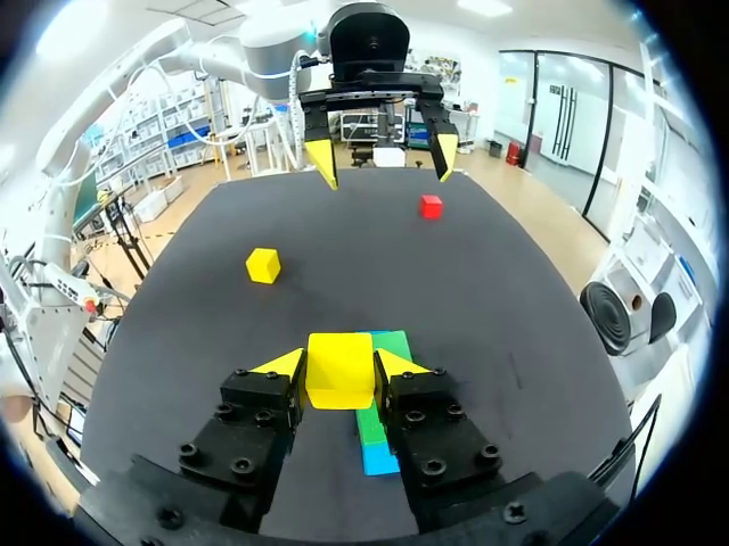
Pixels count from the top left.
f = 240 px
Which one is closer up, point (420, 411) or point (489, 215)?
Between point (420, 411) and point (489, 215), the one more in the foreground is point (420, 411).
Distance, point (358, 468) to point (534, 191)? In centimeters, please. No need to be exact.
From point (358, 468) to point (534, 191) it is 359 centimetres.
Need depth of point (508, 284) from the camera. In centimeters, please. No need to be exact.
The picture puts point (508, 284) at a depth of 27 centimetres.
From the camera, how far is point (149, 253)? In centimeters, please. No need to be exact.
Seen from the camera, point (149, 253) lies at a depth of 161 centimetres.
Say the depth of point (358, 468). In centimeters, please. No need to be exact.
From the viewpoint of this photo, point (358, 468) is 13 centimetres away.
